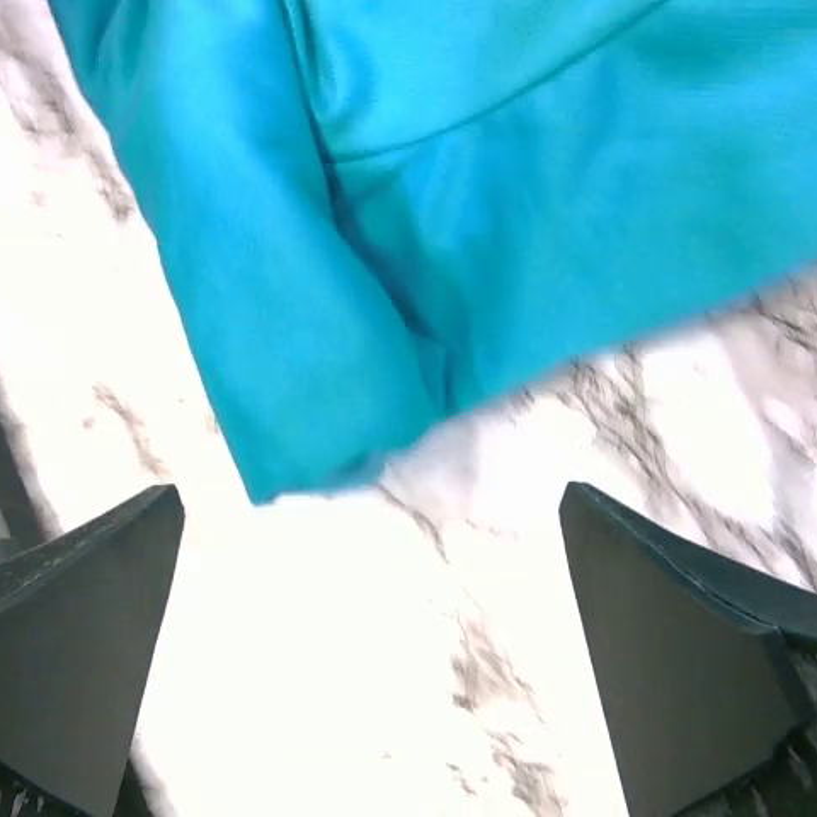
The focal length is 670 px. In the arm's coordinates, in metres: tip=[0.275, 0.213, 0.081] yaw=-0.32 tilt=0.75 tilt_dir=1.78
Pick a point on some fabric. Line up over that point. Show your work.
Fabric: pixel (412, 205)
Where the gripper would land: (474, 423)
Error right in the image ≈ -0.019 m
Error up in the image ≈ 0.066 m
Image right, in the arm's axes = (cos(yaw), sin(yaw)) = (cos(-0.32), sin(-0.32)) = (0.949, -0.315)
Image up, in the arm's axes = (-sin(yaw), cos(yaw)) = (0.315, 0.949)
Move = error right × image right + error up × image up = -0.019 × (0.949, -0.315) + 0.066 × (0.315, 0.949) = (0.003, 0.069) m
Target = tip + move = (0.275, 0.213) + (0.003, 0.069) = (0.278, 0.282) m
Distance to move = √(0.003² + 0.069²) = 0.069 m
Lined up already (within 0.02 m)? 0.069 ≥ 0.02, so no
